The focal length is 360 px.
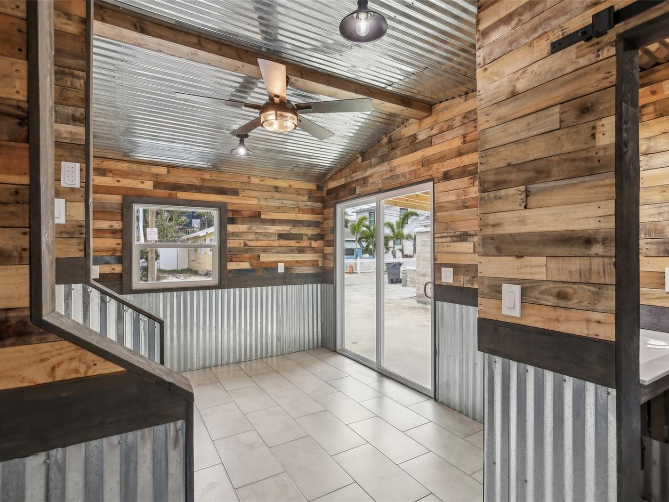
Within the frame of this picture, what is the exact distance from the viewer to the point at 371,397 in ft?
12.6

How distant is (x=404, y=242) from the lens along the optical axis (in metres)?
4.34

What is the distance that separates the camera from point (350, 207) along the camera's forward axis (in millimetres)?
5362

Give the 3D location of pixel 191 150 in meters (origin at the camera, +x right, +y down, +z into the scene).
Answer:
(-1.68, -1.19, 4.35)

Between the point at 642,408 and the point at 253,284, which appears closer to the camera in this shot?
the point at 642,408

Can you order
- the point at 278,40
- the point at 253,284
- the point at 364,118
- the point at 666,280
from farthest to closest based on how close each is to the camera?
the point at 253,284 → the point at 364,118 → the point at 278,40 → the point at 666,280

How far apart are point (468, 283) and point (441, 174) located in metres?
1.12

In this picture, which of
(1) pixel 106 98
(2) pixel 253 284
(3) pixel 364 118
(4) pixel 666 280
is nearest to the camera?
(4) pixel 666 280

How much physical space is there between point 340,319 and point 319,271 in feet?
2.81

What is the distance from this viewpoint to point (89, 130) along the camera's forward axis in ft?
6.54

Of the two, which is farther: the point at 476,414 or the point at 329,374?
the point at 329,374

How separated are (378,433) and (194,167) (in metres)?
3.91

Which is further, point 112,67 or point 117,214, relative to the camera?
point 117,214

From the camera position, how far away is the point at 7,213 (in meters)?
0.98

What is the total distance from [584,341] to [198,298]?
450 cm

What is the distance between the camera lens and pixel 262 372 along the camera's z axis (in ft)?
15.4

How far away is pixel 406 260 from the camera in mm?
4318

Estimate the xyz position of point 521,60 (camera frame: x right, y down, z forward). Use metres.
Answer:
(0.92, -0.94, 1.73)

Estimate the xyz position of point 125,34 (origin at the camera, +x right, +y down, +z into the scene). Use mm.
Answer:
(-1358, -1417, 2416)

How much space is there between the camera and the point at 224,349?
5.08m

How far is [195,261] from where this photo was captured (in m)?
5.00

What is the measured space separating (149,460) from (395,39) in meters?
2.78

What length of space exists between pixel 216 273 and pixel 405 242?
2.64 metres
